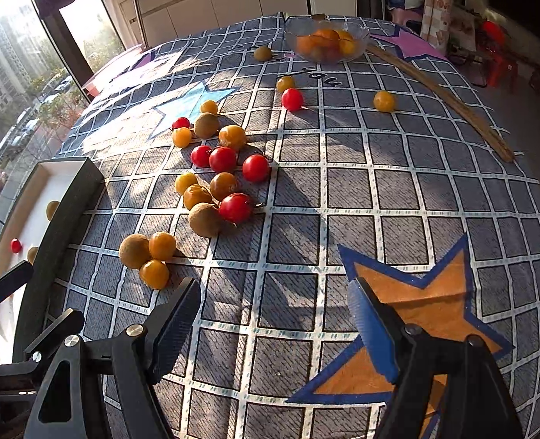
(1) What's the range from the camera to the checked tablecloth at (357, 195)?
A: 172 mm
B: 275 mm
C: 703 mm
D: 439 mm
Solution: A
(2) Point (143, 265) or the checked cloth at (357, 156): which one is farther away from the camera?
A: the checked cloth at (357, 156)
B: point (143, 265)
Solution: A
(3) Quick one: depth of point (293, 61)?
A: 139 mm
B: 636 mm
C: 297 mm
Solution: C
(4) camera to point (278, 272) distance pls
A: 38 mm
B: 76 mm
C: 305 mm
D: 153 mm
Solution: D
